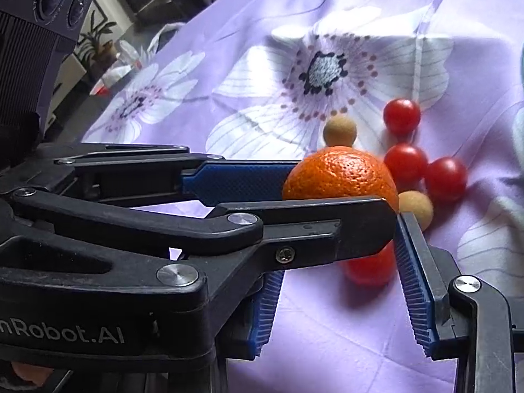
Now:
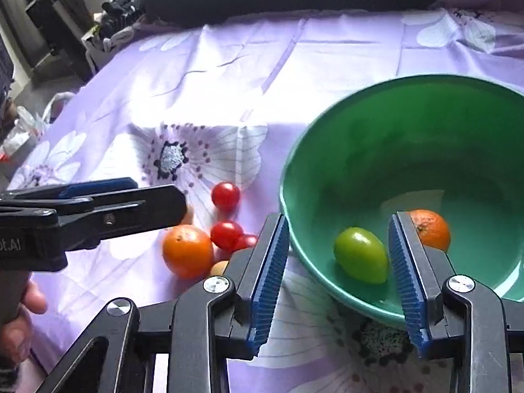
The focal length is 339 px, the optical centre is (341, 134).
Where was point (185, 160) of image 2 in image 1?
[343, 73]
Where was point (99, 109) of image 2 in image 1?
[222, 29]
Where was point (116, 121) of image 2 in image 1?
[245, 37]
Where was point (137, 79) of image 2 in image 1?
[268, 0]
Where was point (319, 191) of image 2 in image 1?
out of view
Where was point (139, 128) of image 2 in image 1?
[280, 39]
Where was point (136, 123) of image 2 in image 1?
[275, 34]
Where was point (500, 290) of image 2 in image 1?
out of view
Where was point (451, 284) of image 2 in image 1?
on the gripper
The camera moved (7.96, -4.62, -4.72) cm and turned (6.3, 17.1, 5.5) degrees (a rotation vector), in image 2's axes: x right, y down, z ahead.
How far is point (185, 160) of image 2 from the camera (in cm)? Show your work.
Match in image 1: (343, 73)
Lens distortion: too large to triangulate
Depth by eye: about 34.4 cm
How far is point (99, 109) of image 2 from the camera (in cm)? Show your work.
Match in image 1: (222, 29)
Lens distortion: too large to triangulate
Depth by eye: about 48.5 cm
